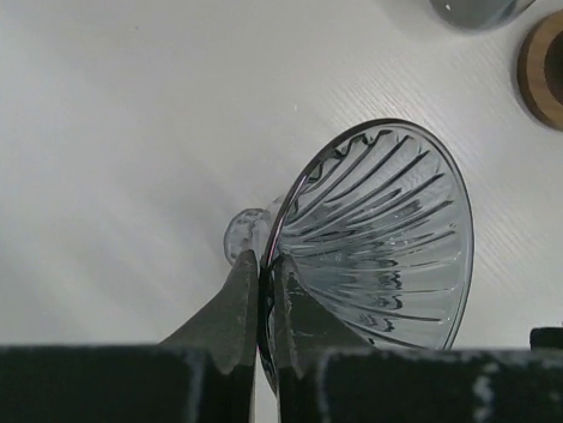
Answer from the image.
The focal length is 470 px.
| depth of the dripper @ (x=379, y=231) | 19.0 cm. |
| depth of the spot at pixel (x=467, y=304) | 38.1 cm. |
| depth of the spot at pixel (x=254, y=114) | 35.0 cm. |
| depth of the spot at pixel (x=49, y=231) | 33.7 cm. |
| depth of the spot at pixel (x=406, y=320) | 19.2 cm. |
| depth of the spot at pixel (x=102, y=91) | 33.6 cm. |
